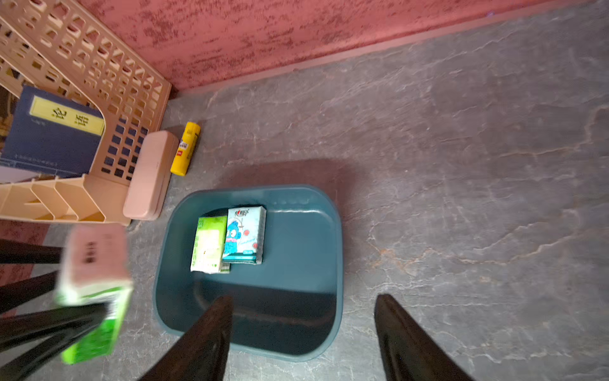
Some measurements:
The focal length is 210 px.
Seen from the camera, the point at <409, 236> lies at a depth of 256 millimeters.
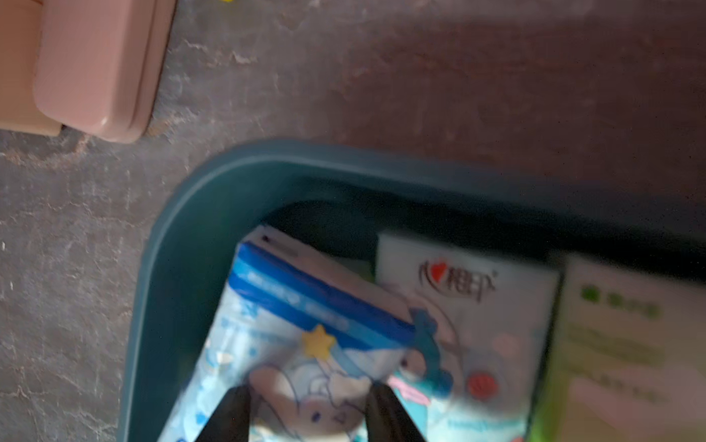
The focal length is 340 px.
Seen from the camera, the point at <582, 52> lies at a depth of 128 millimeters.
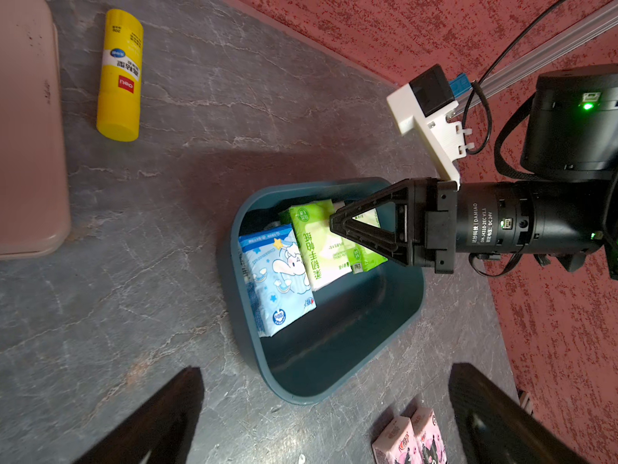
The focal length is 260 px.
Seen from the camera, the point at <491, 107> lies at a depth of 645 millimeters.
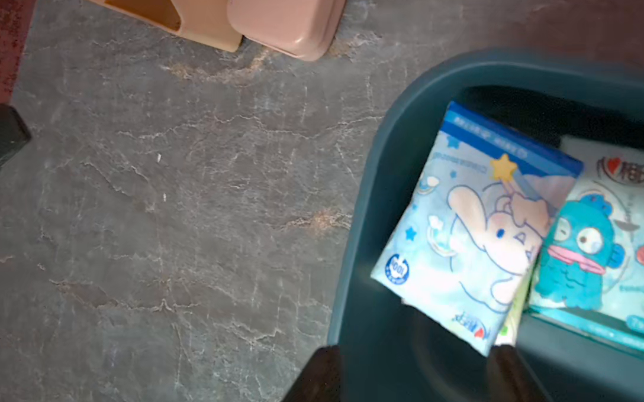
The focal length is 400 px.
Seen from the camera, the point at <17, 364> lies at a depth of 460 millimeters.
